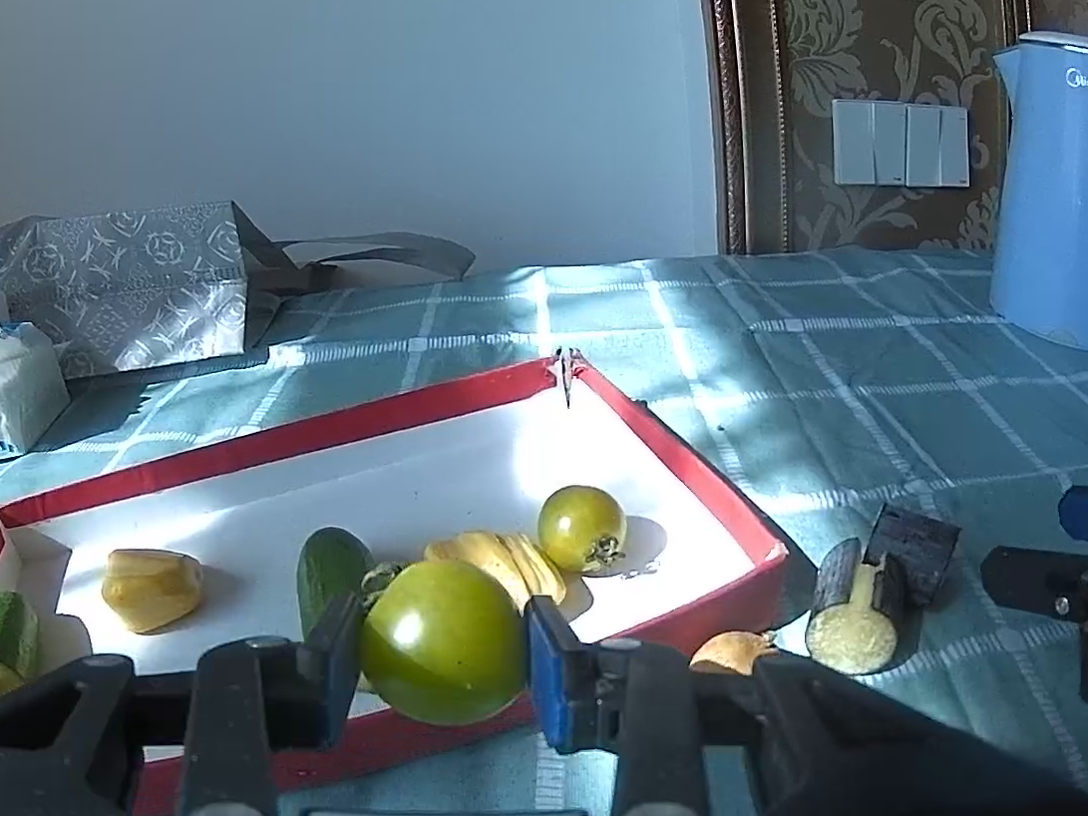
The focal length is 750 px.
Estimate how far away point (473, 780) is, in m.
0.21
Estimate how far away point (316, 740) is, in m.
0.10
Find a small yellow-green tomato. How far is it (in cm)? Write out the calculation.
Position in the image: (580, 529)
Edge pixels: (582, 485), (582, 576)
Size in pixels = 576 − 485 = 91 px
Physical size ≈ 3.5 cm
Distance = focal length × physical size / size in pixels = 750 × 3.5 / 91 = 28.8 cm
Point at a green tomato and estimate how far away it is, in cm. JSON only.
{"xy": [443, 639], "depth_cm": 13.4}
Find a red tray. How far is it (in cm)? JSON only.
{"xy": [678, 445], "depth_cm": 30.1}
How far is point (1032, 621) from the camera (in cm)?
21.6
